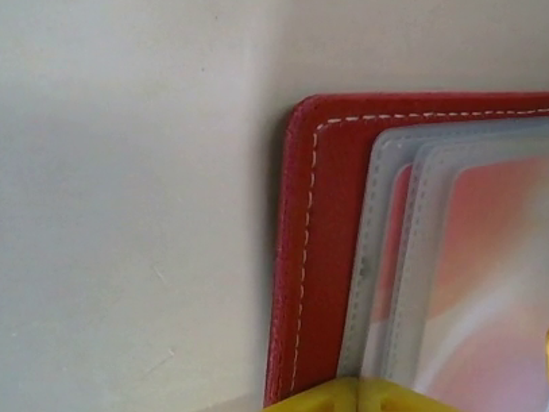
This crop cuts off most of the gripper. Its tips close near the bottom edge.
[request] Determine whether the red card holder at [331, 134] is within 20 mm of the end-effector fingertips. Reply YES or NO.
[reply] NO.
